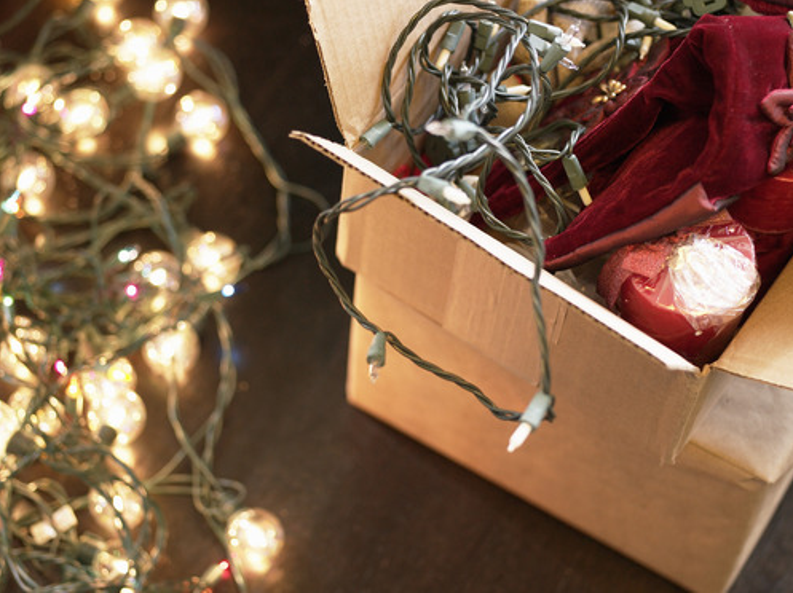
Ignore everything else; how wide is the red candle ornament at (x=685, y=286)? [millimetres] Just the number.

78

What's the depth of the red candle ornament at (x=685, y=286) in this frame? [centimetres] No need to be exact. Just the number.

95

